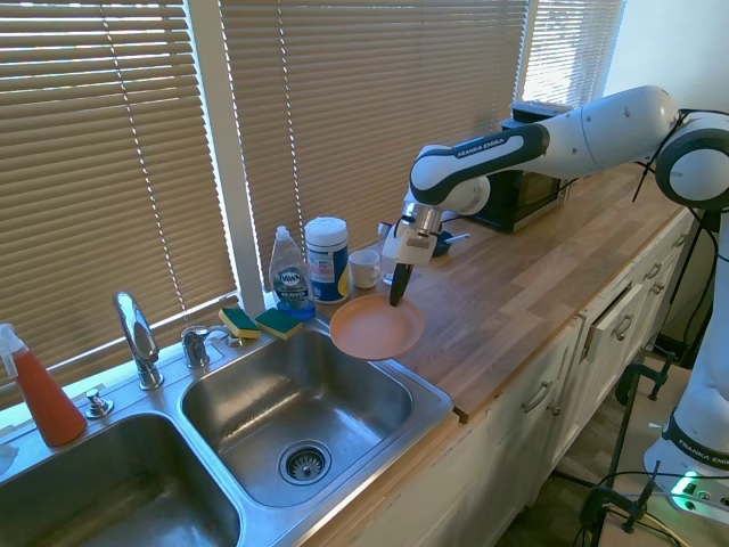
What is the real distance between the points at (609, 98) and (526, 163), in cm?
15.0
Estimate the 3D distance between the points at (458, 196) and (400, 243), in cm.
14.8
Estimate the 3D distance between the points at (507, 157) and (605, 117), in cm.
15.0
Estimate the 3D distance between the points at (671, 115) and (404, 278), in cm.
55.3
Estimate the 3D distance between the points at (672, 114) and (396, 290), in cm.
58.5
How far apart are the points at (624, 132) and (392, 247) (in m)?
0.445
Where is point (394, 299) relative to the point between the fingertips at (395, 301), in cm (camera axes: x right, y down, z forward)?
-0.3, -0.6, -0.7
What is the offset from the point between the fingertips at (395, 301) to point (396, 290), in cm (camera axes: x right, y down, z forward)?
0.2, -2.6, -1.4
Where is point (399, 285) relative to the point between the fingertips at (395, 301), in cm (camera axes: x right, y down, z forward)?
0.6, -3.7, -1.8
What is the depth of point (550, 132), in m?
0.741
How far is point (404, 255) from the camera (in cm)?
95.4
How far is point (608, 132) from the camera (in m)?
0.693
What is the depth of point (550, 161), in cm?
74.8
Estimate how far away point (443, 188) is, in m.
0.836
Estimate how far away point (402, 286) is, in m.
1.019
